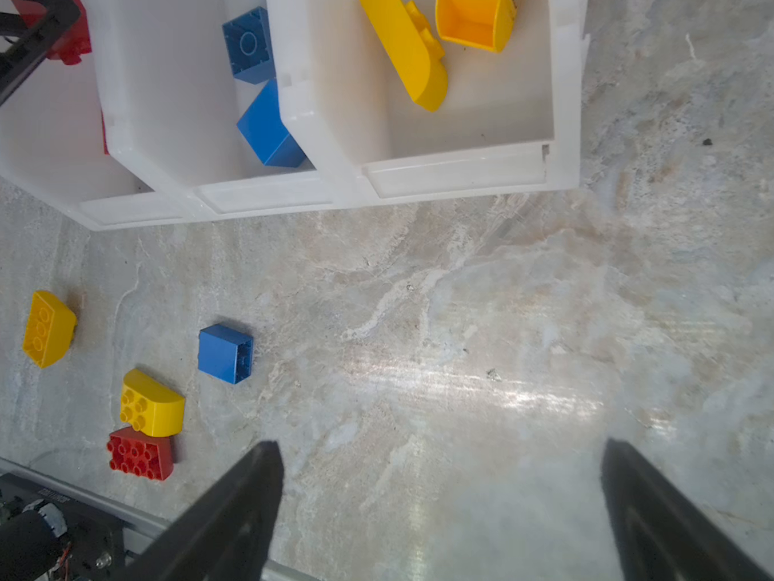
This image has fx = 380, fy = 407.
In order to be centred horizontally, the red lego near [141, 454] would have to be shifted to the right.
From the camera's view, relative to the red lego near [141, 454], the blue brick near [267, 135] is on the right.
the on-screen vertical direction for getting the blue lego near [225, 354] to the red lego near [141, 454] is down
For the blue lego near [225, 354] to be centred across the width of the image, it must move to the right.
The blue brick near [267, 135] is the target; the vertical direction the red lego near [141, 454] needs to travel in the image is up.
